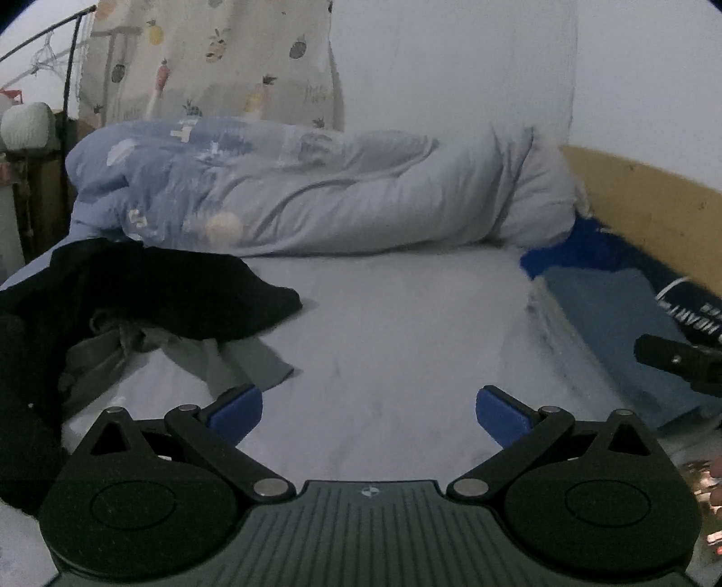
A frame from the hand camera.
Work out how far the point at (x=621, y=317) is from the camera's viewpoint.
~38.2 cm

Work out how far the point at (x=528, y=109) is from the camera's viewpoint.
~107.8 cm

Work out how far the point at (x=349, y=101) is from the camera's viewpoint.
~102.6 cm

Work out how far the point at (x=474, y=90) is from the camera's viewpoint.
~103.1 cm

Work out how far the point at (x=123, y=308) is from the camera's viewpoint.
~35.1 cm

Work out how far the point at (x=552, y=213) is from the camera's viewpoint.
~76.0 cm

